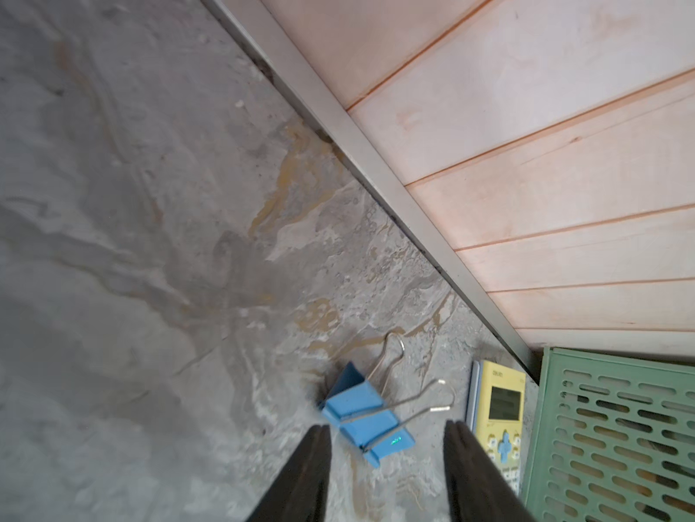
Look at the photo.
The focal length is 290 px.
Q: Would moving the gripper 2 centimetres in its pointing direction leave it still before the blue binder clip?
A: yes
